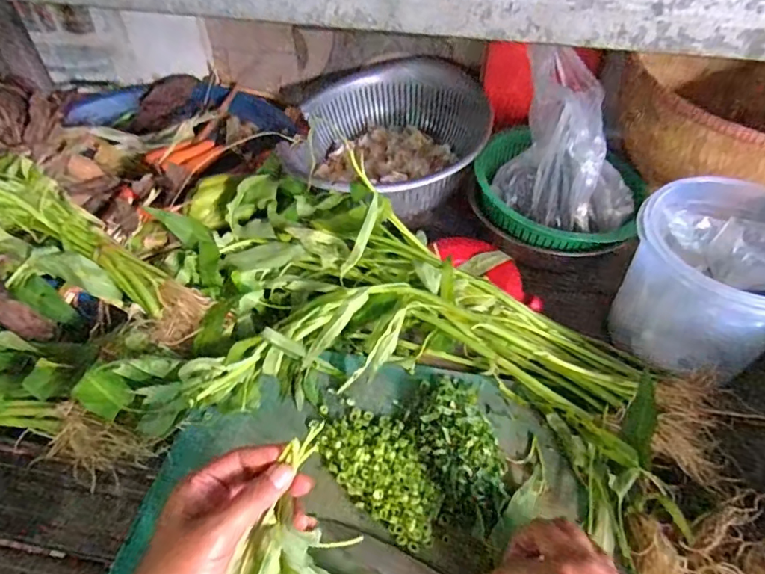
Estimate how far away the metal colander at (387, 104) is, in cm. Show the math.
Edge pixels: (304, 100), (456, 188)
True size ≈ 25.5 cm
Apparent size = √((456 − 304)² + (188 − 100)²) = 176 px
Focal length ≈ 510 px
Depth = focal length × true size / apparent size = 510 × 25.5 / 176 = 73.9 cm
